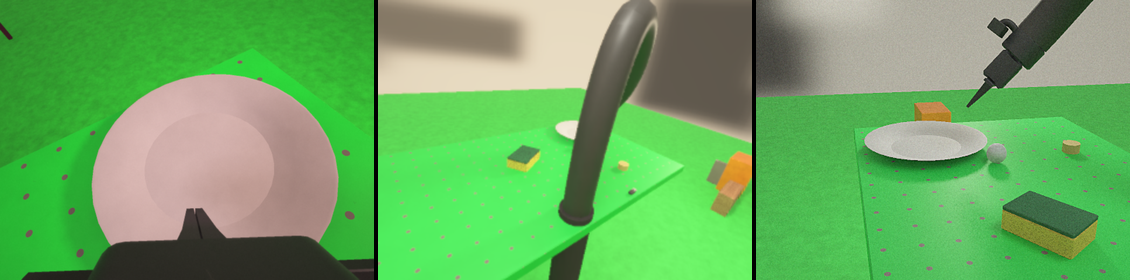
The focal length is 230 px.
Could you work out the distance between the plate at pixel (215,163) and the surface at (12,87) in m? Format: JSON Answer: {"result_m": 2.24}
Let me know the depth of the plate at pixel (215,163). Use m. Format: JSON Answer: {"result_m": 0.27}
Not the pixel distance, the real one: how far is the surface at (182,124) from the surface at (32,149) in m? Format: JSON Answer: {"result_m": 1.52}
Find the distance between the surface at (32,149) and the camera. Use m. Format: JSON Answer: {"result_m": 1.47}
